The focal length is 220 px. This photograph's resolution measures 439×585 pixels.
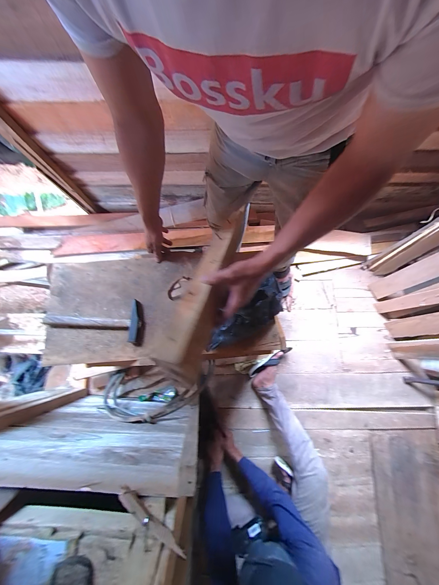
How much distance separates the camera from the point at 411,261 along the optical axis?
1.213 m

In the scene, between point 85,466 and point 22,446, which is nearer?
point 85,466

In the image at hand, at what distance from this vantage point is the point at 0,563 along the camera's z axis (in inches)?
14.83

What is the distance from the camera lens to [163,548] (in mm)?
378

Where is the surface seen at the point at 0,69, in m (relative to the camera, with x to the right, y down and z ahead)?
(-0.584, -0.594, 0.578)

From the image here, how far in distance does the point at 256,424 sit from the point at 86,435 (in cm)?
77.7

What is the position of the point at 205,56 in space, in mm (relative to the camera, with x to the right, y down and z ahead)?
(-12, -212, 195)

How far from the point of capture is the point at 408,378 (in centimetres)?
116.1

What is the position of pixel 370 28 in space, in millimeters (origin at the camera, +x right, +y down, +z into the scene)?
(100, -175, 144)

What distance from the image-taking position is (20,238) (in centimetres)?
107.7

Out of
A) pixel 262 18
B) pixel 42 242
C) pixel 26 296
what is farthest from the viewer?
pixel 26 296

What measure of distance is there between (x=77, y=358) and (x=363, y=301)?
141.3 cm

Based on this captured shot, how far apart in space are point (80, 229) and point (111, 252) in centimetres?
18.8

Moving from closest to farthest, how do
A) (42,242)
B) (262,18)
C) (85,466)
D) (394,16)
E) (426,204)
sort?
(394,16) → (262,18) → (85,466) → (42,242) → (426,204)

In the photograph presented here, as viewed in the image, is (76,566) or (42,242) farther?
(42,242)

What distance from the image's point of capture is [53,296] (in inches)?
23.83

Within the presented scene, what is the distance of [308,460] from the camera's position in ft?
2.980

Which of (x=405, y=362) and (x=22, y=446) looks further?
(x=405, y=362)

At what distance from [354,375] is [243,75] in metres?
1.370

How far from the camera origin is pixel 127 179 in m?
1.048

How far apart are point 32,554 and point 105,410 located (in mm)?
543

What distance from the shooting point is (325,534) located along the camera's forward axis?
2.711 ft

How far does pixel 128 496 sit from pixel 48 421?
0.549 metres
